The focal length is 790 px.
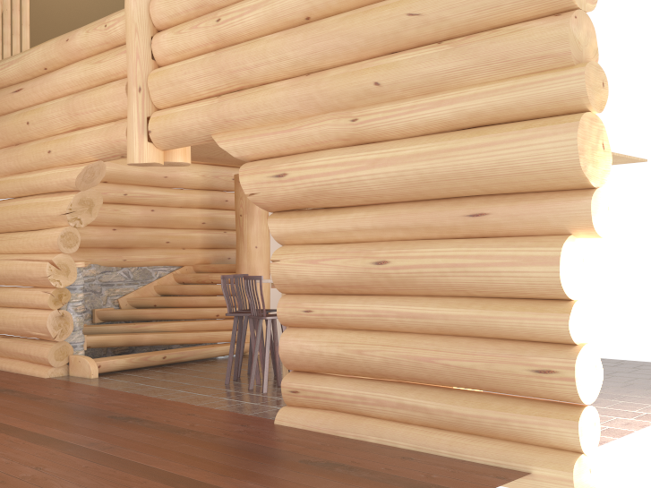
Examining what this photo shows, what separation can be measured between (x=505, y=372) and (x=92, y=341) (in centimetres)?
708

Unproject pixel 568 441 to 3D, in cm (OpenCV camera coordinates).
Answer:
(164, 133, 533)

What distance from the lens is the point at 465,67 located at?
233 inches

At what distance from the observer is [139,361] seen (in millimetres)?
10948

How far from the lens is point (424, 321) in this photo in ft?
20.3

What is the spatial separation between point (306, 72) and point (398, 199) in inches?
65.3

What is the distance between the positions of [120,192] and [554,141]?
8664mm

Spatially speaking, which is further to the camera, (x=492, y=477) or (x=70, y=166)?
(x=70, y=166)

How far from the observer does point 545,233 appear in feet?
18.4

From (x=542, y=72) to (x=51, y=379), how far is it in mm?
7516

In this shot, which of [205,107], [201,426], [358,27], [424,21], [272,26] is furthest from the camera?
[205,107]

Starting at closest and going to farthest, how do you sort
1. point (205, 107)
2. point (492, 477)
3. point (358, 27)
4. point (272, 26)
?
1. point (492, 477)
2. point (358, 27)
3. point (272, 26)
4. point (205, 107)

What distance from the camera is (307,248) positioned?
714 centimetres

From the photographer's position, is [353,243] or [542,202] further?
[353,243]

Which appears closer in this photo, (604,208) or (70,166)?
(604,208)

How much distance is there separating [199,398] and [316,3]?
4311 millimetres

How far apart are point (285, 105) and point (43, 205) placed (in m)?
4.88

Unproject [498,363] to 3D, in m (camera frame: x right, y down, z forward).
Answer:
(1.24, 0.85, 5.66)

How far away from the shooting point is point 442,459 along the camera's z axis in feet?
19.1

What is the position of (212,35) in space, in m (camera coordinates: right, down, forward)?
(-1.16, -2.14, 8.18)

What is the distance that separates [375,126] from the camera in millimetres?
6576

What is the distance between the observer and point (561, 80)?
542 cm

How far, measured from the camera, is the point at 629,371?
10189 mm
